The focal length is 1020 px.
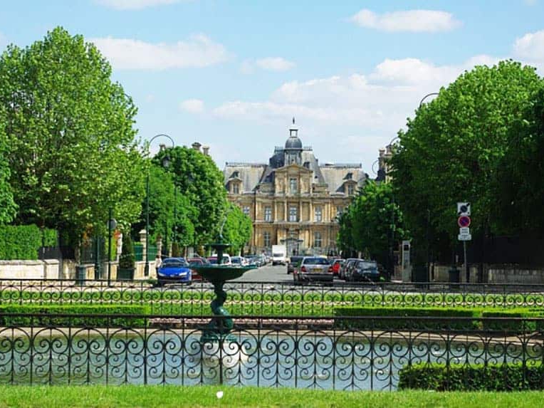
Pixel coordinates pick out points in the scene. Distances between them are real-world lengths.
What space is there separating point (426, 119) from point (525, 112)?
10729mm

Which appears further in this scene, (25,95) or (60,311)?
(25,95)

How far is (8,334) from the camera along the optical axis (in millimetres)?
23740

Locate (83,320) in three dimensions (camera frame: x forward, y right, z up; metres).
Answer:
(24.23, -4.48, -2.78)

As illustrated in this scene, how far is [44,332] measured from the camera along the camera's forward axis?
24723 mm

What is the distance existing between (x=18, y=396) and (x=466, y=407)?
17.4 feet

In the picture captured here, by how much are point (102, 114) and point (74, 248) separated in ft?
28.8

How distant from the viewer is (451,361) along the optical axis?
755 inches

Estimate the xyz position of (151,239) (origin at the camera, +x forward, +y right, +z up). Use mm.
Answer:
(79617, -9423, -2780)

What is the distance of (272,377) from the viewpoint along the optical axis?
16208 mm

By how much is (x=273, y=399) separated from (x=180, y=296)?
16.9 metres

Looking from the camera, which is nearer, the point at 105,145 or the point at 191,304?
the point at 191,304

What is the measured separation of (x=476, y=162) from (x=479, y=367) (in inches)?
1576

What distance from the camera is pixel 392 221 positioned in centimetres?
7353

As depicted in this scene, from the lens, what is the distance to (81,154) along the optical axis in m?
49.4

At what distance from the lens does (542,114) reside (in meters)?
43.3

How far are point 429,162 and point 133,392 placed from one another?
43730 mm

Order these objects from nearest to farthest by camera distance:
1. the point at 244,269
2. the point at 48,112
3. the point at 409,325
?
1. the point at 409,325
2. the point at 244,269
3. the point at 48,112

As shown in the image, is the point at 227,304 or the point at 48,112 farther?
the point at 48,112

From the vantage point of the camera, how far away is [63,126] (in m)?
49.9

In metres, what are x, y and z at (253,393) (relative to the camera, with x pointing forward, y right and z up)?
(12.69, -0.23, -2.35)

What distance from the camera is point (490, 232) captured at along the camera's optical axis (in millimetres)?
53746

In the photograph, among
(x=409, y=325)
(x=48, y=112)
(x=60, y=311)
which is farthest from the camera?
(x=48, y=112)
